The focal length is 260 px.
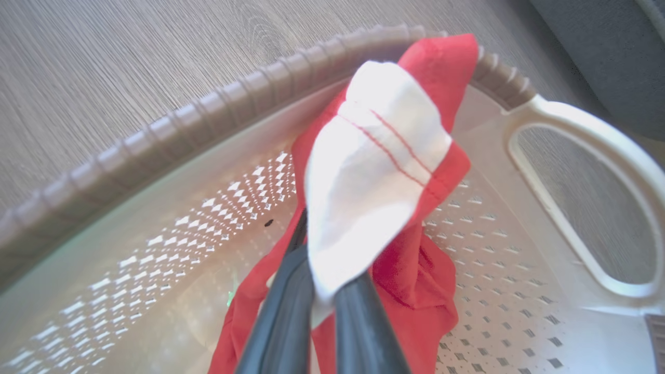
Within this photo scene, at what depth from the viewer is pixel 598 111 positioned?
0.979 ft

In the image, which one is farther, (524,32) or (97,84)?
(524,32)

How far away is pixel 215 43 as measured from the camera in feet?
0.802

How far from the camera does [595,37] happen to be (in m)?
0.249

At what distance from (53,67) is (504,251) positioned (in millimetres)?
364

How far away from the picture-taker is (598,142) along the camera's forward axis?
0.237 ft

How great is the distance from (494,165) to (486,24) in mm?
330

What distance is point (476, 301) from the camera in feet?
0.576

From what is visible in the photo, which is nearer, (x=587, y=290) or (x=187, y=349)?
(x=587, y=290)

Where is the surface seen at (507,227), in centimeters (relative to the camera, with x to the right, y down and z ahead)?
(9.2, 2.5, 12.9)

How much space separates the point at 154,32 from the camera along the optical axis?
0.230m

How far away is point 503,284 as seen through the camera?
15.4cm

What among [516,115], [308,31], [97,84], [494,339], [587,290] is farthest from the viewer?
[308,31]

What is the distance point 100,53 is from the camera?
0.215m

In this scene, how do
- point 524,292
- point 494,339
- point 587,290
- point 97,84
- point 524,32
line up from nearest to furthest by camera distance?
point 587,290
point 524,292
point 494,339
point 97,84
point 524,32

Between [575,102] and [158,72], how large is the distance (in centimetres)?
48.6

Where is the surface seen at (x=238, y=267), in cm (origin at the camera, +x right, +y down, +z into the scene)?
(-7.4, 7.1, 20.2)

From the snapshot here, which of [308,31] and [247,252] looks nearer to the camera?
[247,252]

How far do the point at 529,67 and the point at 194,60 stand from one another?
406mm

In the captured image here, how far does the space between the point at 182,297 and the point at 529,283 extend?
0.228 metres

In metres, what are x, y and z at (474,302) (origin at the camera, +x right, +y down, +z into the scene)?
(0.103, 0.089, 0.177)

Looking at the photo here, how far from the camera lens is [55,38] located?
0.678ft

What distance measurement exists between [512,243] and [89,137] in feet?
1.023
